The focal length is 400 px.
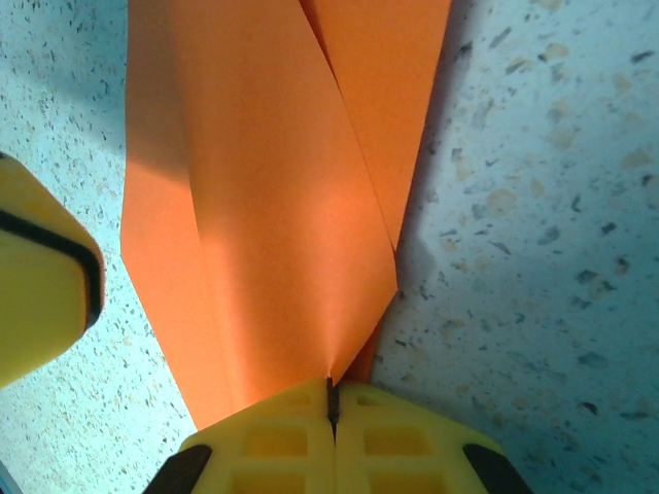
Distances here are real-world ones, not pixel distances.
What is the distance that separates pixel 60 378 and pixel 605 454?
0.747ft

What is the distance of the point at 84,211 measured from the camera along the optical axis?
0.148 meters

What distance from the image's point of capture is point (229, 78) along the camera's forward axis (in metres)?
0.085

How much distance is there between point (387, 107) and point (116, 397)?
0.163 m

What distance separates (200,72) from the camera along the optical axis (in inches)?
3.55

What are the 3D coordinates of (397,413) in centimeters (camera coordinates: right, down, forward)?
(1.2, 2.9, 7.3)

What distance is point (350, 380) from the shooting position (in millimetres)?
88

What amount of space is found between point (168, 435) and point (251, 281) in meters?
0.091

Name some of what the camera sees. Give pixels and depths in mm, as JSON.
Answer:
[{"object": "paper", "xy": [268, 206], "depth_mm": 87}]

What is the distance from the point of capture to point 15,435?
0.270m

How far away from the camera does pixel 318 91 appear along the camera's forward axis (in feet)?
0.249

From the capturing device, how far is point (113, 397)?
0.168 metres

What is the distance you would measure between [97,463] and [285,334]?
16.7 centimetres

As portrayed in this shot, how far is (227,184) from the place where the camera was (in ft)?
0.299

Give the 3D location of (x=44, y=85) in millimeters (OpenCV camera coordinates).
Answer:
(-106, -61, 147)

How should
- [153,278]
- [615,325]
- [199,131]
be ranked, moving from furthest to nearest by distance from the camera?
1. [153,278]
2. [199,131]
3. [615,325]

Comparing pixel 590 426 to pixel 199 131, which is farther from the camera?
pixel 199 131

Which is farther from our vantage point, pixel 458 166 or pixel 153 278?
pixel 153 278
